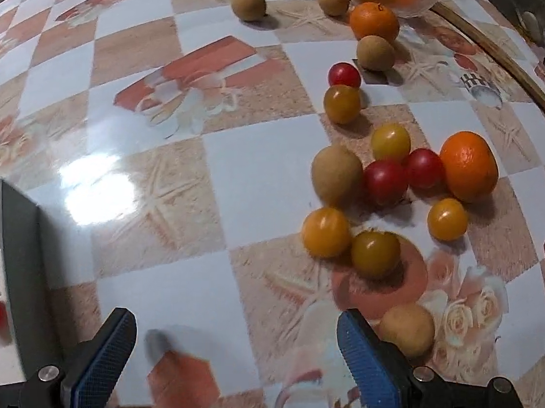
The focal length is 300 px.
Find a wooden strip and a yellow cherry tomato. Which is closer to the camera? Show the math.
Wooden strip: pixel (451, 17), depth ≈ 18.7 cm
Yellow cherry tomato: pixel (326, 235), depth ≈ 12.0 cm
Compare the depths: 12.0 < 18.7
Closer: yellow cherry tomato
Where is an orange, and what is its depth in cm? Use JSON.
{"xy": [467, 158], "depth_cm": 11.6}
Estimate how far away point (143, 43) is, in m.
0.182
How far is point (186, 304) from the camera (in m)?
0.130
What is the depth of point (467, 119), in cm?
15.7
